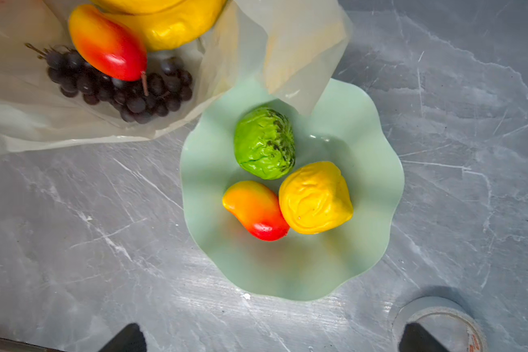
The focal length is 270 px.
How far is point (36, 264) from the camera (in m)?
0.417
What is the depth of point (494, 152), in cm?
29.8
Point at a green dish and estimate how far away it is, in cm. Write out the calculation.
Location: (373, 122)
Edges: (181, 191), (403, 189)
Span in the image = sqrt((403 - 181)^2 + (191 - 189)^2) = 222 px
Actual span: about 22.5 cm
Depth = focal length * actual span / span in the image = 270 * 22.5 / 222 = 27.4 cm
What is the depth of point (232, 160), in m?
0.331
